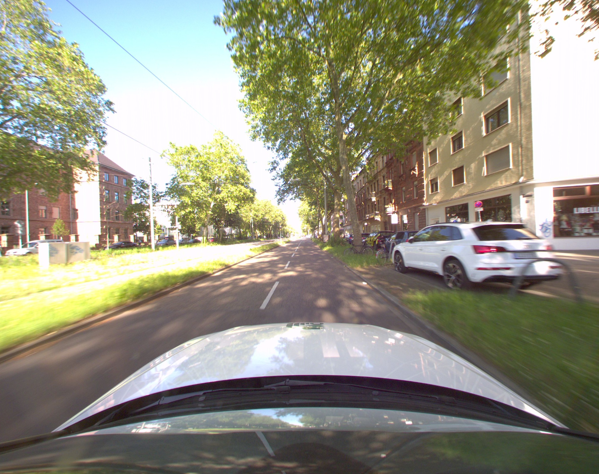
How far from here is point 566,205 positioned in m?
16.6

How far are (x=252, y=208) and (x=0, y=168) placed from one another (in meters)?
60.5

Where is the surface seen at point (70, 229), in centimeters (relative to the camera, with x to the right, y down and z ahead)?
(-4415, -147, 4457)

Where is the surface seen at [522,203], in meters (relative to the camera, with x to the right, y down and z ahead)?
(13.64, -2.00, 13.83)

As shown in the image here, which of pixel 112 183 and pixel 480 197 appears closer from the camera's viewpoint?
pixel 480 197

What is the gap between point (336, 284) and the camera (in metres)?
7.01

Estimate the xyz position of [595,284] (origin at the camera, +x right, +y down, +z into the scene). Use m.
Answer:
(7.25, 1.16, 5.52)

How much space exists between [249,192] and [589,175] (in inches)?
1658

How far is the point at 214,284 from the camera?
7330 mm

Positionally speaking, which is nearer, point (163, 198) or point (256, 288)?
point (256, 288)

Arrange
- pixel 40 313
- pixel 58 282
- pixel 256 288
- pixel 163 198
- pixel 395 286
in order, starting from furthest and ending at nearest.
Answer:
pixel 163 198, pixel 58 282, pixel 256 288, pixel 395 286, pixel 40 313

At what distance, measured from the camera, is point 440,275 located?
19.0 feet

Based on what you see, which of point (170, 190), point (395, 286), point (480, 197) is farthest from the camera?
point (170, 190)

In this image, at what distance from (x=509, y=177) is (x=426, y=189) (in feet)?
33.9

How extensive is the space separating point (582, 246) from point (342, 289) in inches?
621

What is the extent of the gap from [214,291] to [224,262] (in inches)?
212

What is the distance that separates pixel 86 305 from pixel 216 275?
473 centimetres

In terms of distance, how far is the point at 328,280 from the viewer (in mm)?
7705

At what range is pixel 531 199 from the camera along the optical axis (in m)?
13.4

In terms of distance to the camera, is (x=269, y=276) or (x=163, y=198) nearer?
(x=269, y=276)

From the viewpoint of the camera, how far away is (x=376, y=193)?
1635 inches

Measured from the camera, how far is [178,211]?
1400 inches

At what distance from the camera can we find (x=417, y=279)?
22.0 feet
